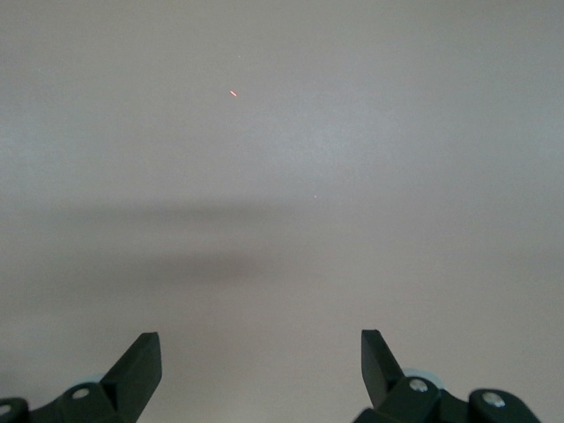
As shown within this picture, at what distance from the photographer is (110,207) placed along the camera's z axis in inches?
20.40

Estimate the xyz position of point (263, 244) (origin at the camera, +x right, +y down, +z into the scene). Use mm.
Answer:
(-33, 49, 534)

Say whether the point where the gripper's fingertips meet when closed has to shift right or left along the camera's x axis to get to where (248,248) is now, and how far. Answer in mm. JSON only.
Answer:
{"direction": "left", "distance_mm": 46}

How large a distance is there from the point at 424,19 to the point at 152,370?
0.56 metres

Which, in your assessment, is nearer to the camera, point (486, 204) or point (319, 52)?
point (319, 52)

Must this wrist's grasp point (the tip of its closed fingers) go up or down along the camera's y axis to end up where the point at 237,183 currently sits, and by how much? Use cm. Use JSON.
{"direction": "up", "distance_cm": 10.4}

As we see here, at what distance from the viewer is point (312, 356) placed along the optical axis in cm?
56.1

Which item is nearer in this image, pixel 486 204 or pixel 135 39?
pixel 135 39

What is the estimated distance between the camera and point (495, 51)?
19.91 inches

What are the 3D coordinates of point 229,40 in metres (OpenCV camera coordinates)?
(-0.079, -0.249, 0.492)

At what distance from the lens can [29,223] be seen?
0.52 metres

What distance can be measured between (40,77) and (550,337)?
90.5 centimetres

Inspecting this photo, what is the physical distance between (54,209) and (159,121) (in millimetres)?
211

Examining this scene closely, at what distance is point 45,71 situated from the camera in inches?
19.24

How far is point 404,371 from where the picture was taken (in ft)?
1.87

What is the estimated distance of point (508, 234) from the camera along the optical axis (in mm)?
545

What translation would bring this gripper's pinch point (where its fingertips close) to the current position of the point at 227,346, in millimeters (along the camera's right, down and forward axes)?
(-81, 159, 391)

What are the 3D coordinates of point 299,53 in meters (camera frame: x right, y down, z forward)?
(0.022, -0.234, 0.497)

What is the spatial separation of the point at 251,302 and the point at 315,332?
115 mm

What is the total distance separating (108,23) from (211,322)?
0.47 m

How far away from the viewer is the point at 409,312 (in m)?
0.56

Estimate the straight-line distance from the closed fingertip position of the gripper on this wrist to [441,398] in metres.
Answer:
0.09

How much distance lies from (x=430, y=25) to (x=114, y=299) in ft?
2.09

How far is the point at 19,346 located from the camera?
0.54 meters
